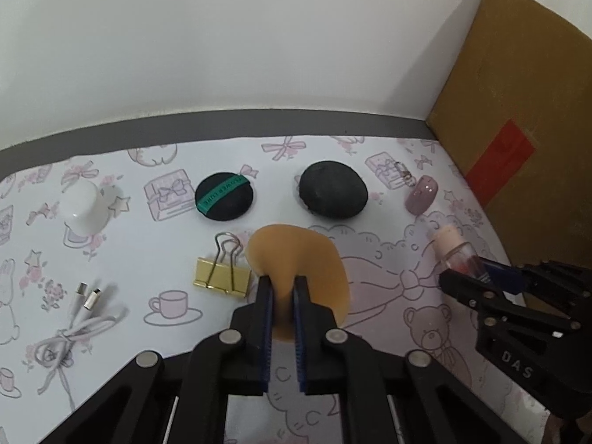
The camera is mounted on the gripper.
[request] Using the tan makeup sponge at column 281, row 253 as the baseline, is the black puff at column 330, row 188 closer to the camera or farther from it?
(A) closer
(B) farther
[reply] (B) farther
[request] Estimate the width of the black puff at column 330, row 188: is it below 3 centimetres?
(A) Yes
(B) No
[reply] (B) No
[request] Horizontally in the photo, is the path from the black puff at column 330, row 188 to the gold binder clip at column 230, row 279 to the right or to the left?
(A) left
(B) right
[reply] (A) left
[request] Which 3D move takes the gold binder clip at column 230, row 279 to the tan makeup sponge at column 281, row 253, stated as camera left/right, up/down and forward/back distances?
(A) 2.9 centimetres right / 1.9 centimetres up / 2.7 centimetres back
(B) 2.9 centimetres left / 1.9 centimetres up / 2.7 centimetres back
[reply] (A) 2.9 centimetres right / 1.9 centimetres up / 2.7 centimetres back
